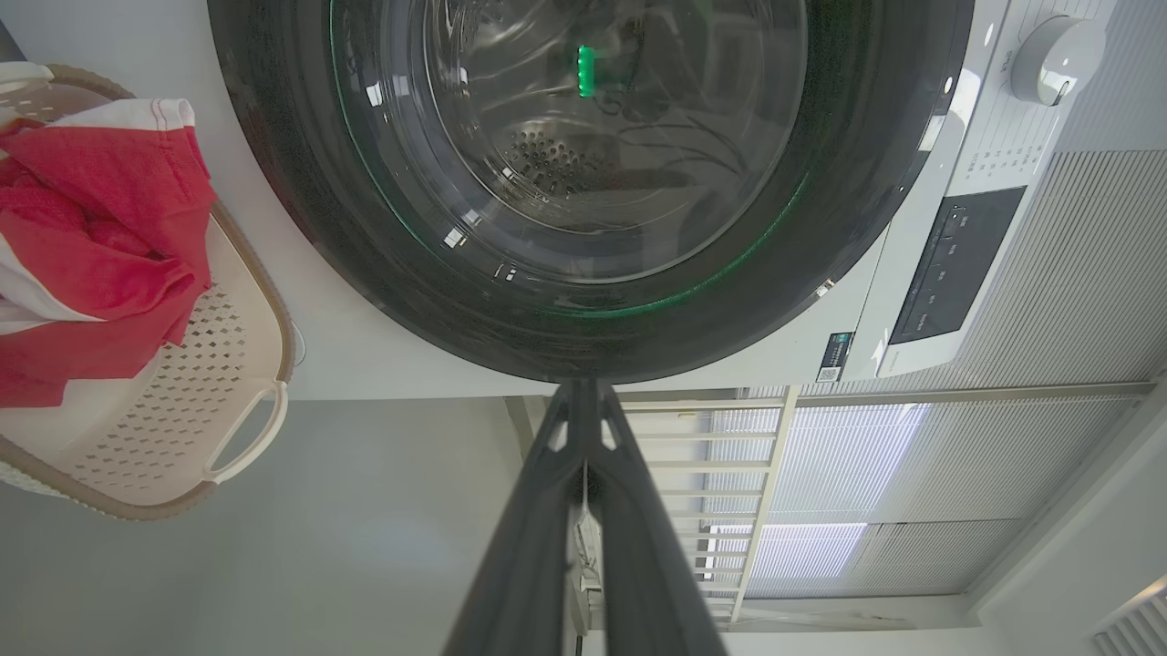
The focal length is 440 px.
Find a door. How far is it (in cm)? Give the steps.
Pixel: (866, 183)
Opposite edges: (282, 191), (909, 191)
Apparent size = 909 − 282 = 627 px
Physical size ≈ 43.5 cm
Depth = focal length × physical size ÷ apparent size = 440 × 43.5 ÷ 627 = 30.5 cm
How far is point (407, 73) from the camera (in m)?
0.321
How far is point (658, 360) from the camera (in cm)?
38.9
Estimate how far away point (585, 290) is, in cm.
38.4
